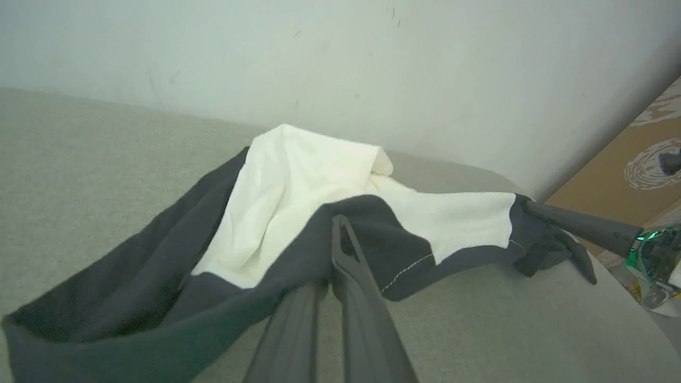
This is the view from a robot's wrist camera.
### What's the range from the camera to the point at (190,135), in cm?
about 31.2 centimetres

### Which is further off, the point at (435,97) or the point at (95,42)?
the point at (435,97)

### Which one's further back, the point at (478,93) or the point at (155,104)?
the point at (478,93)

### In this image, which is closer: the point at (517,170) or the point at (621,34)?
the point at (621,34)

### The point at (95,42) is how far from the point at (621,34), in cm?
about 111.3 centimetres

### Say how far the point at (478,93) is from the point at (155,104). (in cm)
about 68.7 centimetres

